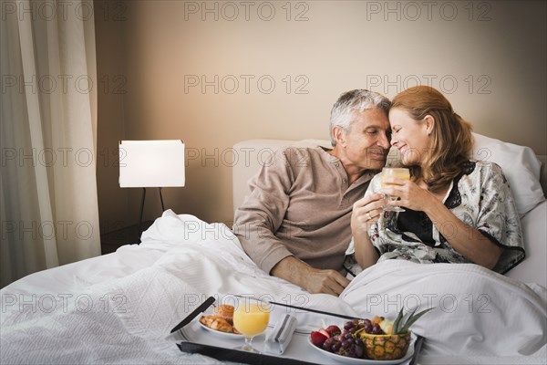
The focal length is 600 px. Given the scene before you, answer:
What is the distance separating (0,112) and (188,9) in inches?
48.8

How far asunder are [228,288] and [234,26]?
6.25ft

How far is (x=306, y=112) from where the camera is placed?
3.29m

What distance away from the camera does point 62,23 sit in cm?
328

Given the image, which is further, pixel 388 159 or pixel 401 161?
pixel 388 159

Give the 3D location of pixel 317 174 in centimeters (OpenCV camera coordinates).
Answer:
(19, -3, 256)

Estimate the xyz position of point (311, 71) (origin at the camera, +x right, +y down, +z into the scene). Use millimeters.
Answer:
(204, -598, 3244)

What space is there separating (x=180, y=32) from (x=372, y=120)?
1661mm

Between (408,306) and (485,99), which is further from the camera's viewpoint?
(485,99)

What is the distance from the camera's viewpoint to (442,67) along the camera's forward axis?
2.92 m

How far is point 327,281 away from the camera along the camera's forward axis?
2109 millimetres

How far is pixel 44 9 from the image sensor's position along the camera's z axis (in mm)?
3176

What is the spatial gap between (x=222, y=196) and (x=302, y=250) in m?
1.31

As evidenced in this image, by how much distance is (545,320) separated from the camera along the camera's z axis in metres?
1.59

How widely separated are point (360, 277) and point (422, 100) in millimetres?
701

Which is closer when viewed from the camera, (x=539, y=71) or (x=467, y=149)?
(x=467, y=149)

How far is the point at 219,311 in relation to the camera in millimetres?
1608

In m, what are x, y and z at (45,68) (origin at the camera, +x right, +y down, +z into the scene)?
(-1.22, -0.61, 3.22)

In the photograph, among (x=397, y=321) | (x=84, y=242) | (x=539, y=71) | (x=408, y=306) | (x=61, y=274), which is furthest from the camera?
(x=84, y=242)

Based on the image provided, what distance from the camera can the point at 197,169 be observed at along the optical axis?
12.1 ft

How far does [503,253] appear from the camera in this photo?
2.15m

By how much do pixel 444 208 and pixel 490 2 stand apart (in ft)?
4.19

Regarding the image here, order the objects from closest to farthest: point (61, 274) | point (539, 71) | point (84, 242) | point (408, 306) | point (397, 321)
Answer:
point (397, 321), point (408, 306), point (61, 274), point (539, 71), point (84, 242)
